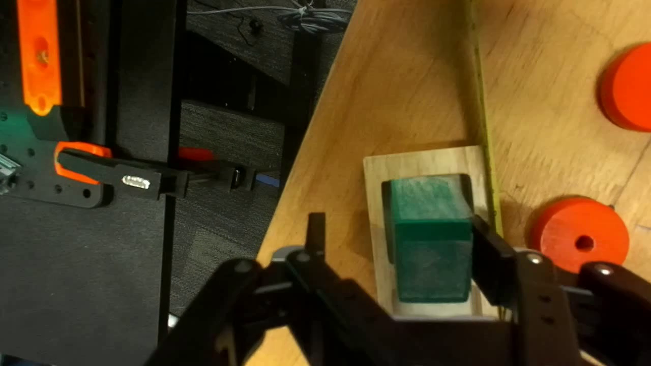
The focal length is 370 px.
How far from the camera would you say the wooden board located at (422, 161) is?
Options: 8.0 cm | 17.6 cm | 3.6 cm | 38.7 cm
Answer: 17.6 cm
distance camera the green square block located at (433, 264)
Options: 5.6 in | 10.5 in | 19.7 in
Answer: 5.6 in
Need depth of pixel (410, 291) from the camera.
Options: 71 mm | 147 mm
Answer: 147 mm
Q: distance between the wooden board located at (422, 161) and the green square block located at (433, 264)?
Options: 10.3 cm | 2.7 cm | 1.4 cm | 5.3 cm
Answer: 5.3 cm
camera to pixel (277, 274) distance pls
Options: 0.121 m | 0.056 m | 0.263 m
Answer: 0.121 m
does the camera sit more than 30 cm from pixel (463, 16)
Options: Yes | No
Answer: No
